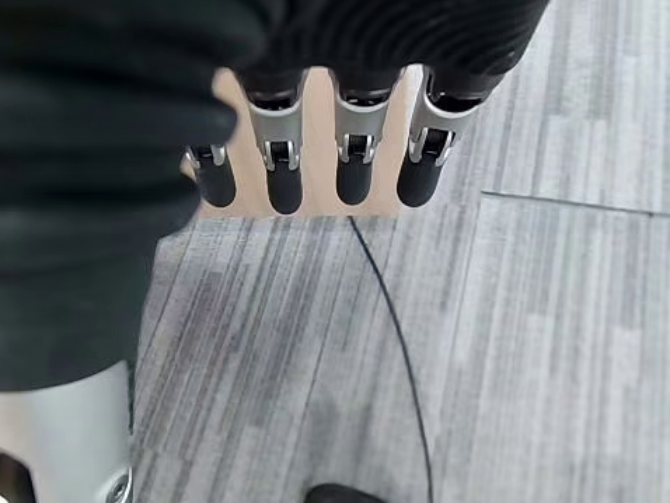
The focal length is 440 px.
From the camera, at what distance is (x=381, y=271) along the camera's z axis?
64.4 centimetres

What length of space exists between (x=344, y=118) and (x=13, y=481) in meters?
0.128

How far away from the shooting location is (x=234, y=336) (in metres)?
0.615

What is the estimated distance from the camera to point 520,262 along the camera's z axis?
640mm

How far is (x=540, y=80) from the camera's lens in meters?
0.760

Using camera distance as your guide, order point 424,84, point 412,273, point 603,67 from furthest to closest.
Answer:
point 603,67, point 412,273, point 424,84

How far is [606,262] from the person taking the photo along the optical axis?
25.01 inches

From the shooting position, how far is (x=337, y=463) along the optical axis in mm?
541

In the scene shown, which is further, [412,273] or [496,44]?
[412,273]

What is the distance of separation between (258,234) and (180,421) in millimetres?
299

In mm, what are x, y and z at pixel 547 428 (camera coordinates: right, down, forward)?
(251, 212, 552)

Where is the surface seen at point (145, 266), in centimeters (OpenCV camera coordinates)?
(-2.8, 0.2, 6.1)

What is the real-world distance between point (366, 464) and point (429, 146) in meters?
0.496

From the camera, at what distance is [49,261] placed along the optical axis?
0.048 metres

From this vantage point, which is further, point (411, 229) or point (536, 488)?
point (411, 229)

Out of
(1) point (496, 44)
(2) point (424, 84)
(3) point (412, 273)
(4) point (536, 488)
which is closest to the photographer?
(1) point (496, 44)

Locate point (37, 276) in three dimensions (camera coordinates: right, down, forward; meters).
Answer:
(-0.036, 0.003, 0.049)

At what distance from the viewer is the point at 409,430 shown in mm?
555

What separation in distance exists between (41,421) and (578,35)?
3.001 ft

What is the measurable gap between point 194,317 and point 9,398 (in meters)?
0.604

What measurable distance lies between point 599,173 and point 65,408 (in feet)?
2.488

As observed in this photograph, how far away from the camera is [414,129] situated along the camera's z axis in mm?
132
